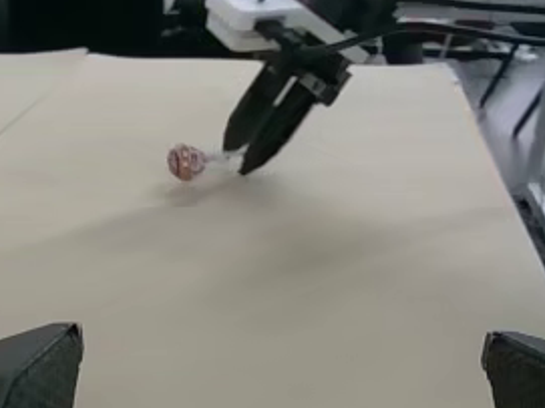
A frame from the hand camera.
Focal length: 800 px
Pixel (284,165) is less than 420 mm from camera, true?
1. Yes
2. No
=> 2.
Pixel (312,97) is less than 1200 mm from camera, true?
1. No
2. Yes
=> 2.
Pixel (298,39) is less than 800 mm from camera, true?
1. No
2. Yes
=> 2.
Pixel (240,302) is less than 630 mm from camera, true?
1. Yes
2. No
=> 1.
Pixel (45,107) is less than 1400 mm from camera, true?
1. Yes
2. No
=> 1.
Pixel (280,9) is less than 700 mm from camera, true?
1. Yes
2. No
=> 1.
